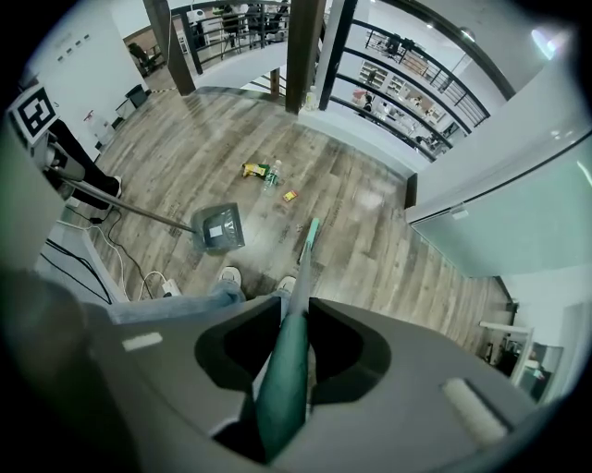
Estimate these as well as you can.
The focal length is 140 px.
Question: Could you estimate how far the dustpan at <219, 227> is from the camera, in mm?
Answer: around 716 mm

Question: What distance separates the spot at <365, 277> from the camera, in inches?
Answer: around 28.8 in

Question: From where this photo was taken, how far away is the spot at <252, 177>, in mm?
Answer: around 801 mm

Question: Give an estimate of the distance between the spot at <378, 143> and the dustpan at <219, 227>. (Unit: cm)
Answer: around 122.9 cm

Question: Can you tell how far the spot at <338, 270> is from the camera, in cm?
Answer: around 72.8 cm

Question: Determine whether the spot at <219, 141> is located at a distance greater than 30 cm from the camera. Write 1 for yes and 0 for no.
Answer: 1

